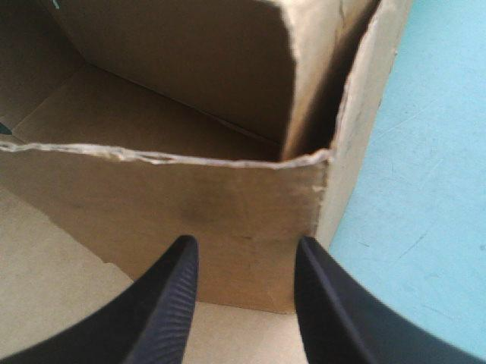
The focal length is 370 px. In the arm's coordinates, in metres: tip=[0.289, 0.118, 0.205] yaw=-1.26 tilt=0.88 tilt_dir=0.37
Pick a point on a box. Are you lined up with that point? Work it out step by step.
Box: pixel (248, 142)
Spot straight below the gripper: (255, 319)
Gap right in the picture ~ -0.004 m
Gap up in the picture ~ 0.127 m
Picture right, in the arm's axes = (cos(yaw), sin(yaw)) = (cos(-1.26), sin(-1.26)) = (0.306, -0.952)
Picture up, in the arm's axes = (-sin(yaw), cos(yaw)) = (0.952, 0.306)
Move = gap right * picture right + gap up * picture up = -0.004 * (0.306, -0.952) + 0.127 * (0.952, 0.306) = (0.120, 0.043) m
Target = tip + move = (0.289, 0.118) + (0.120, 0.043) = (0.409, 0.161) m
Distance to move = sqrt(0.120**2 + 0.043**2) = 0.127 m
Lined up (within 0.02 m)? 0.127 >= 0.02, so no
